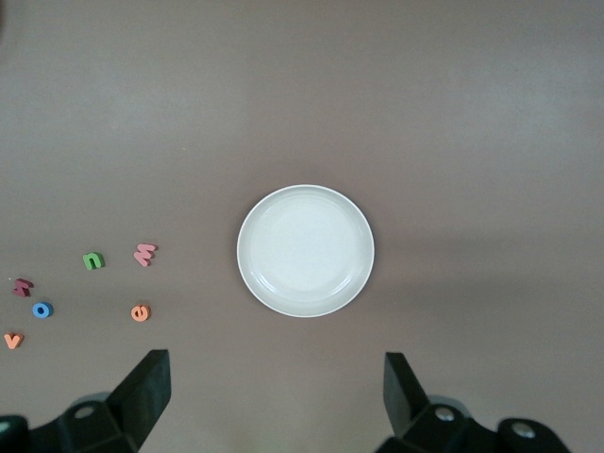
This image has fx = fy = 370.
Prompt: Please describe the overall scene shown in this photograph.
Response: A round white plate rests near the centre of a plain greyish-brown surface, with several small, colourful pieces scattered to its left. Two dark gripper parts extend into view along the bottom edge.

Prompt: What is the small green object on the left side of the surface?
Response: A letter-shaped piece

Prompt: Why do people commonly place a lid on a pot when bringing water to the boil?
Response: A lid retains heat and steam, so the water boils more quickly.

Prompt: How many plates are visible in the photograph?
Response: One plate

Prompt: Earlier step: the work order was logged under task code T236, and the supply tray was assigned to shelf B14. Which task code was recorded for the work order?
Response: The work order was recorded under task code T236.

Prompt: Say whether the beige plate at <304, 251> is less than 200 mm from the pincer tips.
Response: No.

